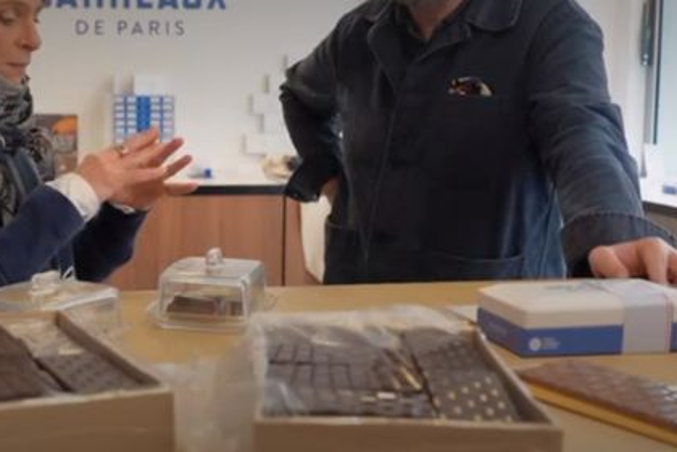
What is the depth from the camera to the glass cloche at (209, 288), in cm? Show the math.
Opposite edges: (157, 289), (264, 288)
Actual size across the view ≈ 13.3 cm
Size in pixels = √((264 − 157)² + (289 − 288)²) = 107 px
Focal length ≈ 930 px
Distance from the camera = focal length × actual size ÷ size in pixels = 930 × 13.3 ÷ 107 = 115.6 cm
